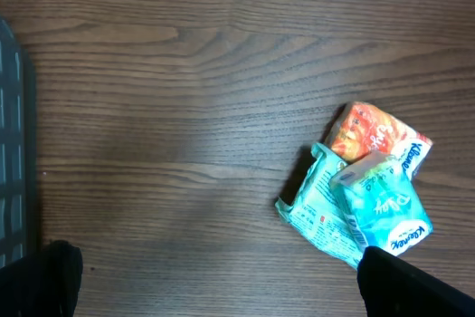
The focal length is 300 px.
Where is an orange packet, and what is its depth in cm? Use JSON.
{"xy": [367, 130], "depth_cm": 24.9}
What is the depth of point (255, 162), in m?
0.270
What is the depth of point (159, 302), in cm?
26.7
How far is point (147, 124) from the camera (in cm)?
26.5
